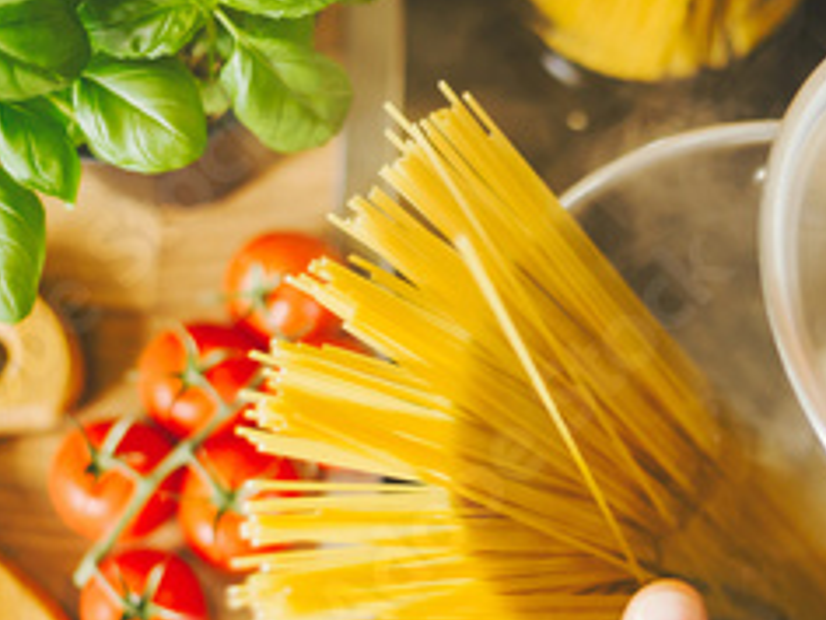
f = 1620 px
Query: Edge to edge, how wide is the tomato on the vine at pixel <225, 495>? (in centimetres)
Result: 4.6 cm
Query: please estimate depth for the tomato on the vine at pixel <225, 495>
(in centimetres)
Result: 57.8 cm
